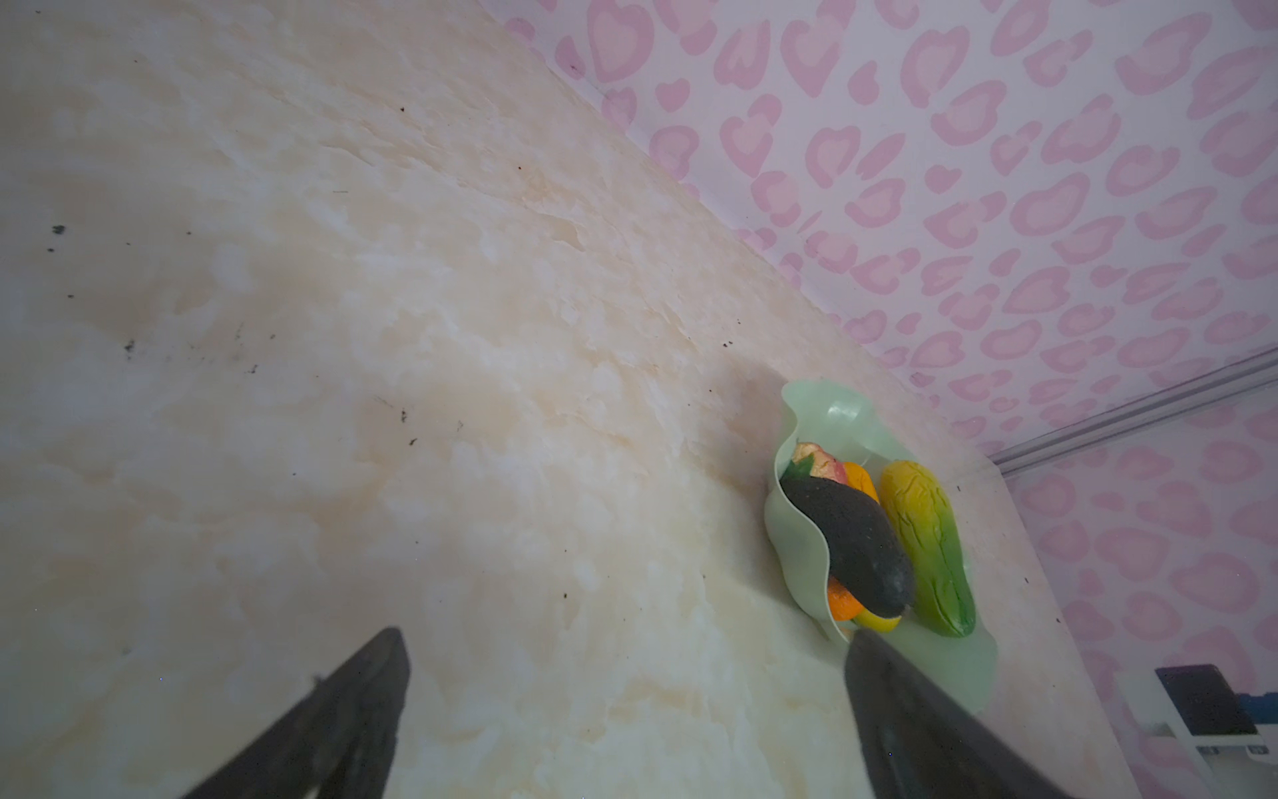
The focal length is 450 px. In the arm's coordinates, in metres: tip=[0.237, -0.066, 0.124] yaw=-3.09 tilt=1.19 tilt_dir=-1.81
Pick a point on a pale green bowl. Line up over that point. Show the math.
Pale green bowl: at (832, 417)
Where the gripper would land: (439, 702)
Error right in the image ≈ 0.267 m
Error up in the image ≈ 0.195 m
Image right, in the arm's axes = (cos(yaw), sin(yaw)) = (cos(-3.09), sin(-3.09)) = (-0.999, -0.052)
Image up, in the arm's axes = (-sin(yaw), cos(yaw)) = (0.052, -0.999)
Move = error right × image right + error up × image up = 0.267 × (-0.999, -0.052) + 0.195 × (0.052, -0.999) = (-0.257, -0.209) m
New position = tip + move = (0.237, -0.066) + (-0.257, -0.209) = (-0.020, -0.275) m
Distance to move = √((-0.257)² + (-0.209)²) = 0.331 m
Lined up already (within 0.02 m)? 0.331 ≥ 0.02, so no
